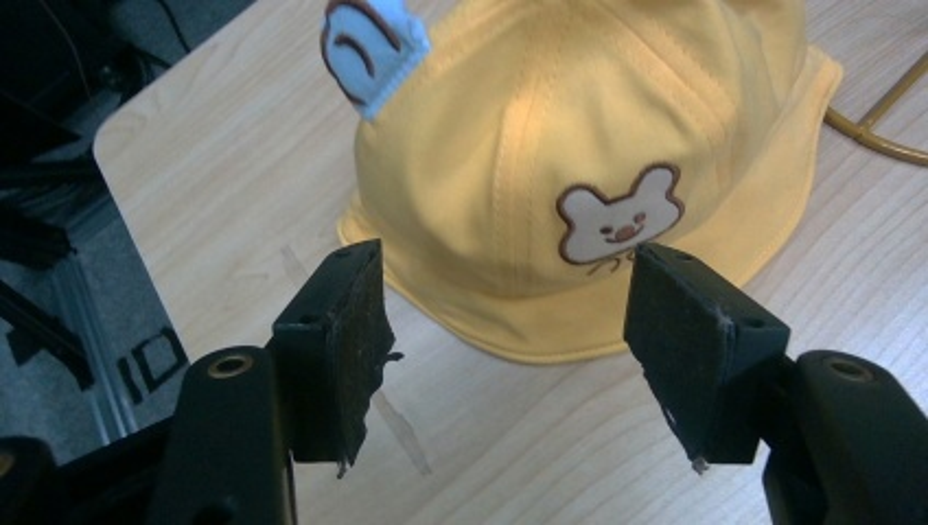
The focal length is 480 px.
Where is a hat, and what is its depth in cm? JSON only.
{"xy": [585, 127], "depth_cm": 15.2}
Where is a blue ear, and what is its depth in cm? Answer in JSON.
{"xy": [375, 38], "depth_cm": 14.9}
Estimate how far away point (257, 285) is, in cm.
27.7
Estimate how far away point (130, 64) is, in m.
1.282
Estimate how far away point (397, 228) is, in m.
0.198
